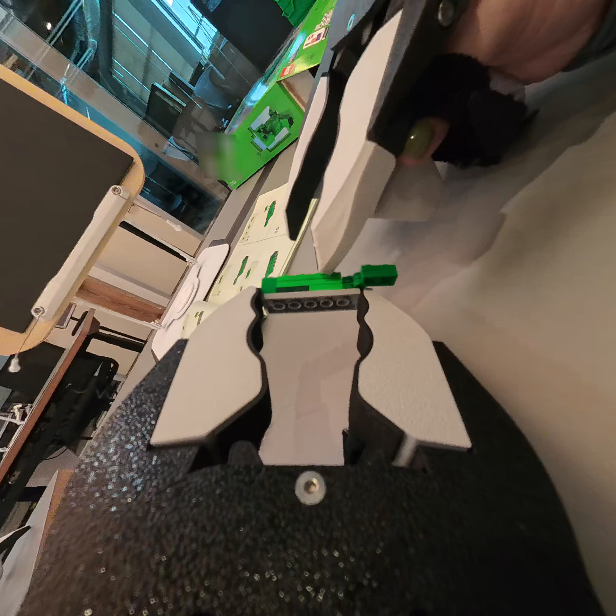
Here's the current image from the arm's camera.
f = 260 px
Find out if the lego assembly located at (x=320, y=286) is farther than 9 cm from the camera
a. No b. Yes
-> b
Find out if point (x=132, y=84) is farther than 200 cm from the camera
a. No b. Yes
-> b
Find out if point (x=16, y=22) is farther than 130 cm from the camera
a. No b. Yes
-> b
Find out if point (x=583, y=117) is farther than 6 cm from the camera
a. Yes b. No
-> a
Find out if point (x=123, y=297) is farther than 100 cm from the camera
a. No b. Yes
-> b
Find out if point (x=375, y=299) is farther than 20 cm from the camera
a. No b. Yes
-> a
